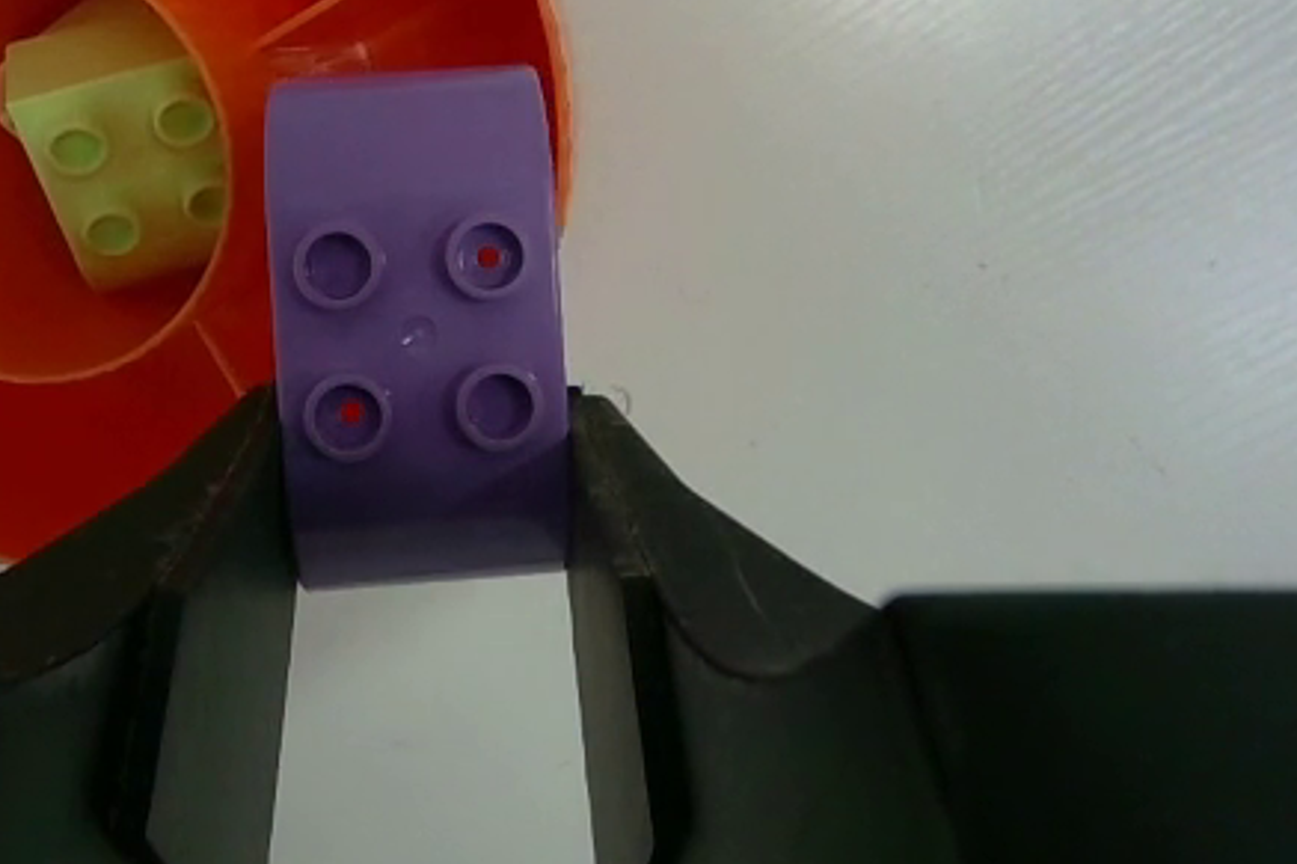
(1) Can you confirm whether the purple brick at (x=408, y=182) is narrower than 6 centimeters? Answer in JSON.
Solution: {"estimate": true}
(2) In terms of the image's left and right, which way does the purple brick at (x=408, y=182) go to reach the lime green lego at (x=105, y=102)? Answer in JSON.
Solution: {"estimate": "left"}
